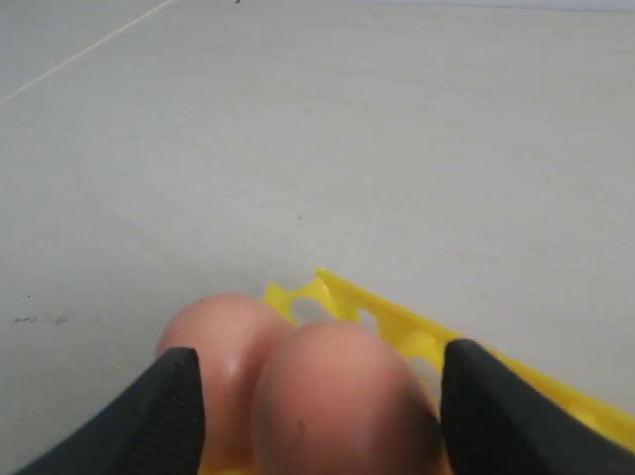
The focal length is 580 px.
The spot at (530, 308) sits 21.2 cm from the camera.
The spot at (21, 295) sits 31.9 cm from the camera.
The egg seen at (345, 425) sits 10.7 cm from the camera.
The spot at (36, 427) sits 24.4 cm from the camera.
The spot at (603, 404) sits 17.3 cm from the camera.
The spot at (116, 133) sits 43.6 cm from the camera.
